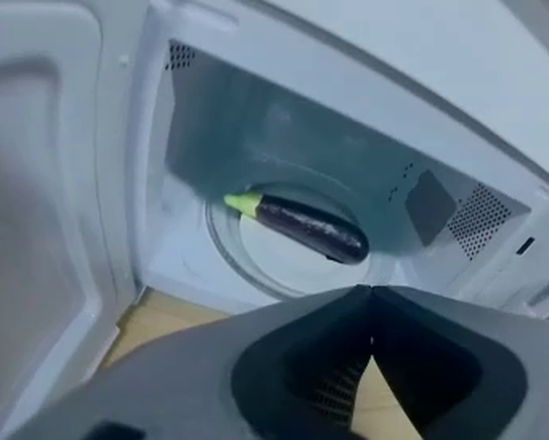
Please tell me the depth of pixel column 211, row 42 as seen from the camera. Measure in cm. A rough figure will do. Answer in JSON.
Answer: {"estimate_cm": 10}
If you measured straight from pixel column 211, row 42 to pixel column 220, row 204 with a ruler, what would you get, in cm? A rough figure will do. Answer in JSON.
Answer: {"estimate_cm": 21}
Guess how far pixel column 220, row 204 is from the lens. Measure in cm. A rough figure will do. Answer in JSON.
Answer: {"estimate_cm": 31}
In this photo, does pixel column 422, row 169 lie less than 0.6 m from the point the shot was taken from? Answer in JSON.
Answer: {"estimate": true}
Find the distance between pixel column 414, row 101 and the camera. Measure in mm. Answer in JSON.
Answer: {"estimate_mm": 98}
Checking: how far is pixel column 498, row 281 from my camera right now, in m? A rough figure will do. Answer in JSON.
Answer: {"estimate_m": 0.17}
